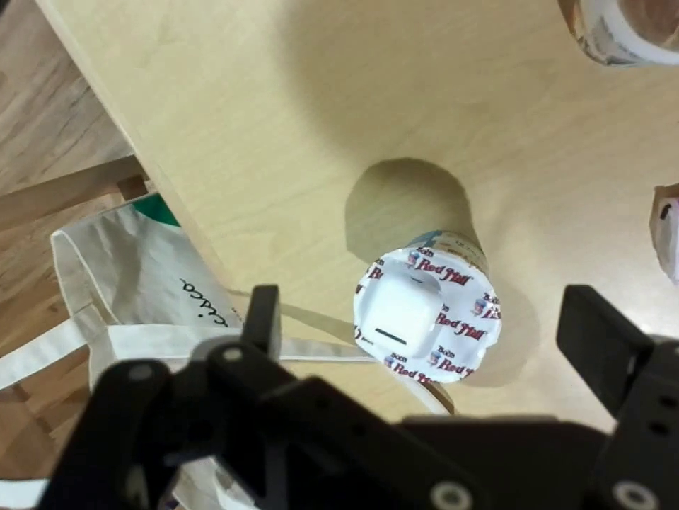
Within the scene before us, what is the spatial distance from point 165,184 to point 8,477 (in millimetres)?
348

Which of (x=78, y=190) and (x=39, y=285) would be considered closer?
(x=39, y=285)

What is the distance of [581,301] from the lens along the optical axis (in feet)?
0.492

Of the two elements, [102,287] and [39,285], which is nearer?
[102,287]

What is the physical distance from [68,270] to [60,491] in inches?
19.02

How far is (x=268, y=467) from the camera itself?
0.098 metres

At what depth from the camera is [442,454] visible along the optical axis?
0.289ft

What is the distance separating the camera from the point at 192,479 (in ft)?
1.953

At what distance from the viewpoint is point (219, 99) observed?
43.2cm

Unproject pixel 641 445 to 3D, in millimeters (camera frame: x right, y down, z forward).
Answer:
(47, 30, 82)

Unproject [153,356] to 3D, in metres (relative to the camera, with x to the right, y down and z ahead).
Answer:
(-0.160, 0.087, 0.442)

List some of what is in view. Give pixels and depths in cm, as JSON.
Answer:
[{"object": "small paper cup", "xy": [462, 329], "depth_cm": 33.7}]

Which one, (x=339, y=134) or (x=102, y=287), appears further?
(x=102, y=287)

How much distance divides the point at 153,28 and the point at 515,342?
0.393 meters

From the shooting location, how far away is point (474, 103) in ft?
1.223

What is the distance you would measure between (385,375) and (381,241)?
12.4 cm

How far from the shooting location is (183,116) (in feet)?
1.468

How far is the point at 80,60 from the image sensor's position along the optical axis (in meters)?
0.465
